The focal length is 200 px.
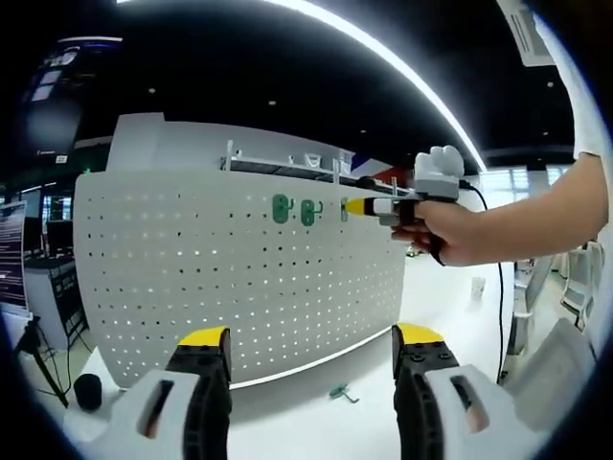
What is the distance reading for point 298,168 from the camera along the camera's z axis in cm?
257.3

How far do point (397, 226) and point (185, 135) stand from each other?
2.99m

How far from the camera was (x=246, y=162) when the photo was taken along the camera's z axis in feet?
7.18

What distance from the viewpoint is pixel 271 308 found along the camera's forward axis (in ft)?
1.03

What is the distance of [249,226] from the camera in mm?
290

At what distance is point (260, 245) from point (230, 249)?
46 millimetres

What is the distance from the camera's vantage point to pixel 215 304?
0.26 meters

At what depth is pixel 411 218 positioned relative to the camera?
249mm

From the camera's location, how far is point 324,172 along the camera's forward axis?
276.0 cm

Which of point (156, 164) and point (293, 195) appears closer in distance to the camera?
point (293, 195)

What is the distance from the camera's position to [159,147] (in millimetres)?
2008

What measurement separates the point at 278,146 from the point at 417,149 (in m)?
2.91

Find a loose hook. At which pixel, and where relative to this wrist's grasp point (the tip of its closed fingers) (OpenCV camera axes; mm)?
(342, 393), offset (61, 231, 149)

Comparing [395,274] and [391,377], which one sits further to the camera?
[395,274]

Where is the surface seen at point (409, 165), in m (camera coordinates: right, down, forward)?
(2.481, -1.694, 4.388)

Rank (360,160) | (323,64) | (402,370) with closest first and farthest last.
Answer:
(402,370), (323,64), (360,160)

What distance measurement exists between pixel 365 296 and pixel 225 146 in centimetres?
284.6

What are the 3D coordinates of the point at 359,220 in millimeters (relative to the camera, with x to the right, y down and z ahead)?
(104, -27, 411)
